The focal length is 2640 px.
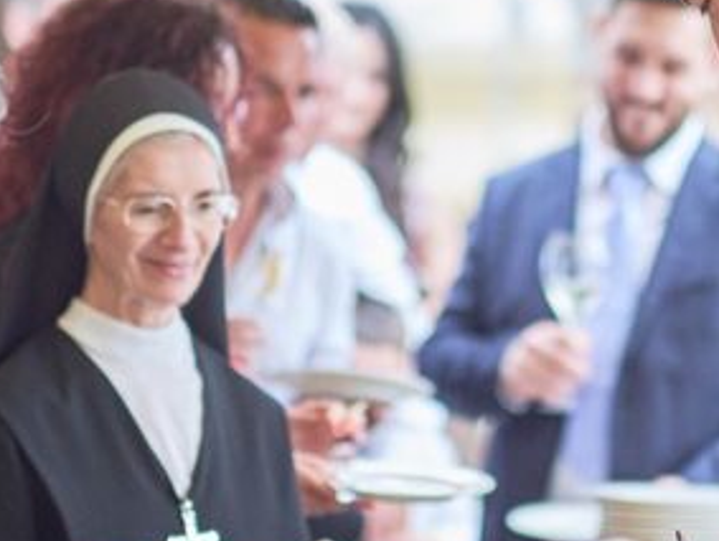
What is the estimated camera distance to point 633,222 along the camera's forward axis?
5.28m

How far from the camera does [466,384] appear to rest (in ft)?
16.9

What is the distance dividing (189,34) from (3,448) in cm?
92

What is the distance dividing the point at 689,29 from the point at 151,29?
1.74 m

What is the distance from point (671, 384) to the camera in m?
5.06

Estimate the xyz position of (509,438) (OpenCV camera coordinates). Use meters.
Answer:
(0.29, 0.33, 5.18)

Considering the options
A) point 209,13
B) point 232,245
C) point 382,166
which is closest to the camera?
point 209,13

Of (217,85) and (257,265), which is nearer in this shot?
(217,85)

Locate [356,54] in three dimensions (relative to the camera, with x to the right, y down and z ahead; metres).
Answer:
(-0.01, -0.56, 6.87)

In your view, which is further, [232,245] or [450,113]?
[450,113]

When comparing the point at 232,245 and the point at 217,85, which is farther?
the point at 232,245

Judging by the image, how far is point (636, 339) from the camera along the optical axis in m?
5.10

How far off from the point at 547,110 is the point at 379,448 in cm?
1013

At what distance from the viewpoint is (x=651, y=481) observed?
502 cm

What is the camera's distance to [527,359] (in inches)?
191

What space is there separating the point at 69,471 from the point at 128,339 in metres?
0.22

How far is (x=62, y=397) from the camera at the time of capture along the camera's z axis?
316cm

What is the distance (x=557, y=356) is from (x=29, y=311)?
5.54ft

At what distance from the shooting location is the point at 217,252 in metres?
3.43

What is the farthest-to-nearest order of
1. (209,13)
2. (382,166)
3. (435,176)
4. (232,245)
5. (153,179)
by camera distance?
(435,176) > (382,166) > (232,245) > (209,13) > (153,179)

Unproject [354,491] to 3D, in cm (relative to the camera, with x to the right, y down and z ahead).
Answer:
(-1, 30, 357)

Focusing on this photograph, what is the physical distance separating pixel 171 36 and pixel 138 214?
0.62 m

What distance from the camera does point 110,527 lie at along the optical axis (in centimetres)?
311
